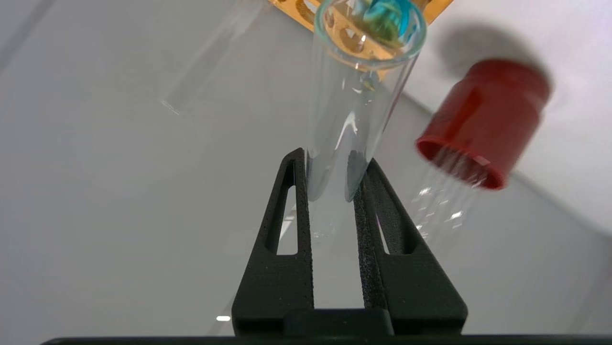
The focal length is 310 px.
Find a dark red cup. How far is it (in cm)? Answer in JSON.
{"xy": [483, 119], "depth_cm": 24.1}
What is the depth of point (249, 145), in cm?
40.5
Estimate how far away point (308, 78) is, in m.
0.411
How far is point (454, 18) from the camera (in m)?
0.249
